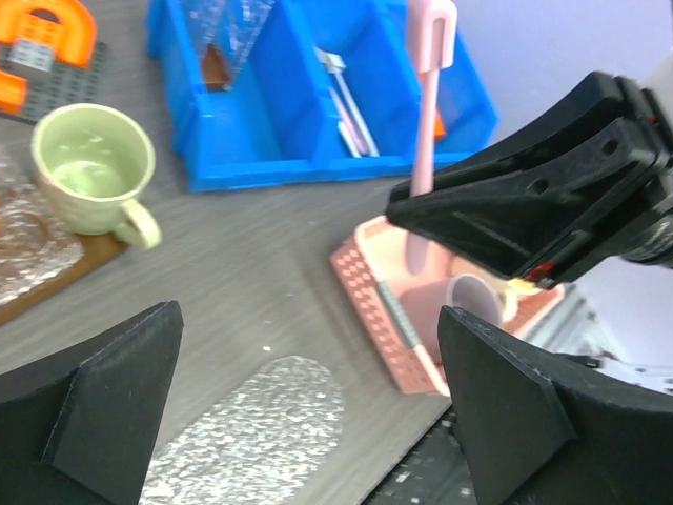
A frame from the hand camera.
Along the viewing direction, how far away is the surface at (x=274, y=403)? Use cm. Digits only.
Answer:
47.2
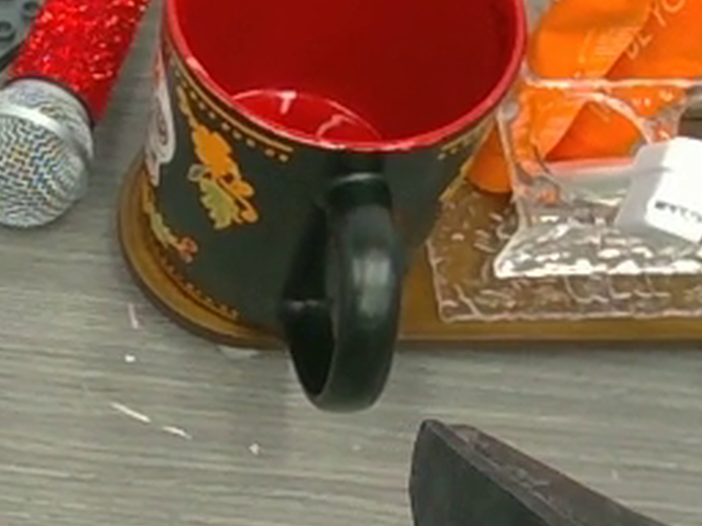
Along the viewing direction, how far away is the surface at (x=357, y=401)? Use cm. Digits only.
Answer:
33.5
